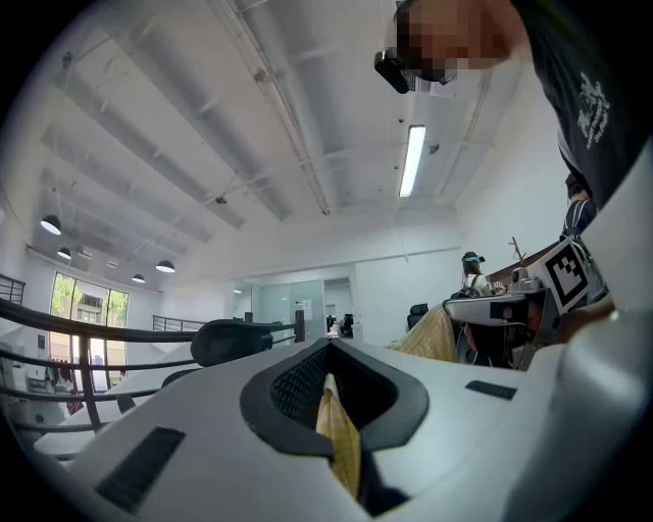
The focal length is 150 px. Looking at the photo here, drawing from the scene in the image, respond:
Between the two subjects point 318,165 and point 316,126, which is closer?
point 316,126

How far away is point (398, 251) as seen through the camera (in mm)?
3069

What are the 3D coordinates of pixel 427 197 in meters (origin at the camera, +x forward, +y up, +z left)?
(3.027, 1.431, -2.250)

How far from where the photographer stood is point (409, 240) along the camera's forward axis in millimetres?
3054

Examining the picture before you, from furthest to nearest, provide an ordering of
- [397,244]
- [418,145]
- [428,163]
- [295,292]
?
[295,292], [397,244], [428,163], [418,145]

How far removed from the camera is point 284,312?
560.5cm

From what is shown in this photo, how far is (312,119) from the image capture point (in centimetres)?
171.0

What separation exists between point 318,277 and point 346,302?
1.67m

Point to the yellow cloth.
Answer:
[337, 433]

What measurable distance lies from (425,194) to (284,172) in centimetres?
305.2

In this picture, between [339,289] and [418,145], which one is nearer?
[418,145]

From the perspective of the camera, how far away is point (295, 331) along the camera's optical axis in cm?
293.6

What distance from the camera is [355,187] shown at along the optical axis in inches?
117.94

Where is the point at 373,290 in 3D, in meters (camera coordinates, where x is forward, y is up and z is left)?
(3.070, -0.618, -0.944)

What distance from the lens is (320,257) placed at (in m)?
3.49

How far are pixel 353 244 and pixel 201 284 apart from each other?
5091mm

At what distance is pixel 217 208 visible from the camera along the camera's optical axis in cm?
336.5

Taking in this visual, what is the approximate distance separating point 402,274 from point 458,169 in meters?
2.36
